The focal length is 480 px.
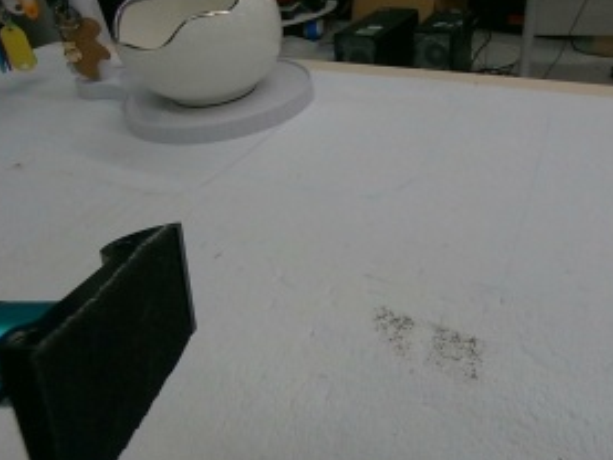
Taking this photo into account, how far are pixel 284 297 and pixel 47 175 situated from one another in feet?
0.782

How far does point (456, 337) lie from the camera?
202 millimetres

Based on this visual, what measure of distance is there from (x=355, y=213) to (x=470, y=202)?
69mm

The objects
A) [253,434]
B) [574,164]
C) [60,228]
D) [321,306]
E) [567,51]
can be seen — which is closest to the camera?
[253,434]

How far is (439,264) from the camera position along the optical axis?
0.786ft

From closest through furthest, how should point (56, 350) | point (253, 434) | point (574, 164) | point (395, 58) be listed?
point (56, 350) < point (253, 434) < point (574, 164) < point (395, 58)

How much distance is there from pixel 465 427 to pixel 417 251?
0.332ft

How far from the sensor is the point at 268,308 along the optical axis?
0.762 ft

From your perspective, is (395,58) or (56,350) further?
(395,58)

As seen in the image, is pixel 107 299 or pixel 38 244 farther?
pixel 38 244

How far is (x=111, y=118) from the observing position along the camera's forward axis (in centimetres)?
45.4

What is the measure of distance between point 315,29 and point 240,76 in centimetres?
269.4

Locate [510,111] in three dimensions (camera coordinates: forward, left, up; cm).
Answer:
(36.6, -16.3, 9.5)

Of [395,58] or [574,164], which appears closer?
[574,164]

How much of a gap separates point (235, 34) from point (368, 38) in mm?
1336

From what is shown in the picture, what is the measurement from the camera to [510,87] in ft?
1.326

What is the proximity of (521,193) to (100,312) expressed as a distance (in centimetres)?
26.3

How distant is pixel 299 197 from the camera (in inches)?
12.05

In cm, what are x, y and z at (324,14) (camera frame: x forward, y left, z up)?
(286.5, -11.0, 129.4)

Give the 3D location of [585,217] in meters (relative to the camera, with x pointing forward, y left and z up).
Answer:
(0.251, -0.155, 0.007)

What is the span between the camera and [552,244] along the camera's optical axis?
0.783 ft

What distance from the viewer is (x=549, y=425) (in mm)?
164

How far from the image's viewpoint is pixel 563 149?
1.017ft
